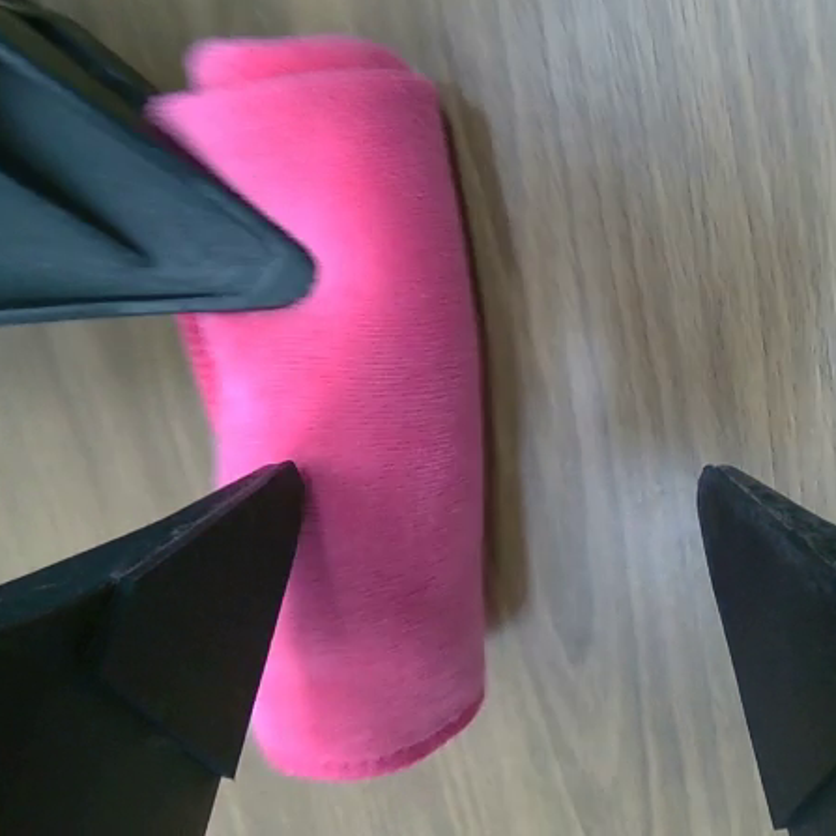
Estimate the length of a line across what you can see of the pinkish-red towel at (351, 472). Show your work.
True span ≈ 16.6 cm
Edge pixels: (287, 39), (396, 766)
Apparent span = √((396 - 287)² + (766 - 39)²) = 735 px
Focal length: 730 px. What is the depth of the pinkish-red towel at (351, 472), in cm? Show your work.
Distance from the camera = focal length · true span / apparent span = 730 · 16.6 / 735 = 16.5 cm
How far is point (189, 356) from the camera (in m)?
0.227
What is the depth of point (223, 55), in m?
0.151
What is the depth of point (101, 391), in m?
0.243
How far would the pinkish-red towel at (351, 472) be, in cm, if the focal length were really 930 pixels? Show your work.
Distance from the camera = focal length · true span / apparent span = 930 · 16.6 / 735 = 21.0 cm
